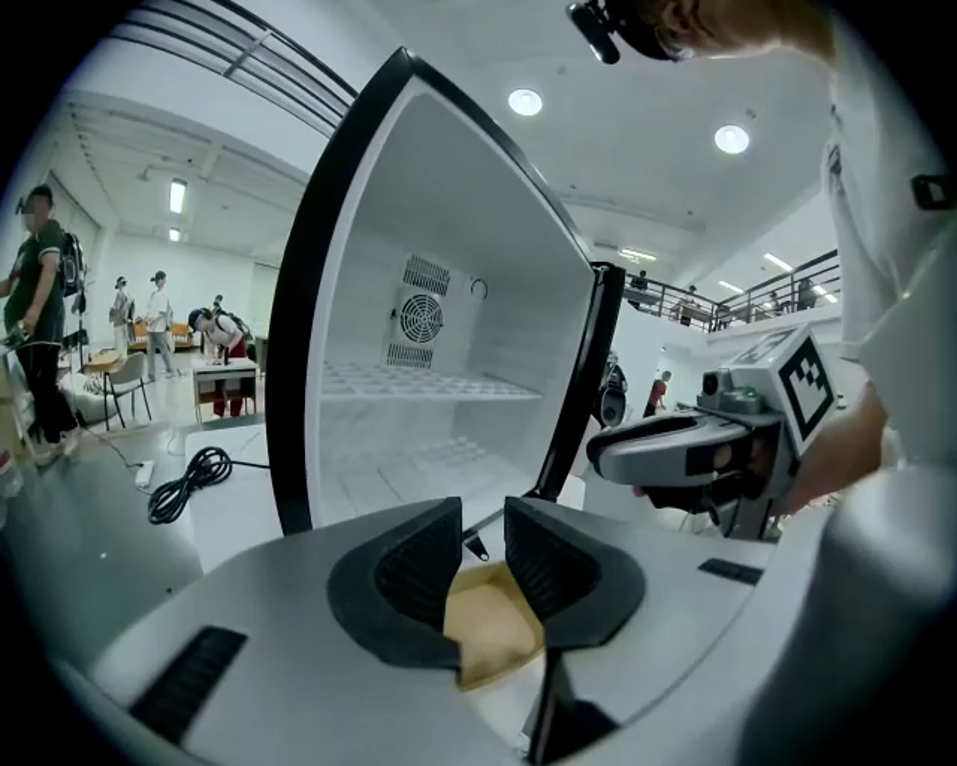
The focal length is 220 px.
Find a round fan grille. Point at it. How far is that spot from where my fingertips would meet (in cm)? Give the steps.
Where the fingertips would meet: pixel (498, 489), depth ~ 11.0 cm
Round fan grille: pixel (420, 317), depth ~ 35.5 cm
Ahead = object depth - fingertip depth = 35.5 - 11.0 = 24.5 cm
Right of the fingertips ~ -11.0 cm
Down from the fingertips ~ -16.5 cm
Straight-line distance = sqrt(ahead**2 + right**2 + down**2) = sqrt(24.5**2 + (-11.0)**2 + (-16.5)**2) = 31.5 cm
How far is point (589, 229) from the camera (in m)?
4.61
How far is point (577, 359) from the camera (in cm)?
38.5
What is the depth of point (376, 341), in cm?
32.7
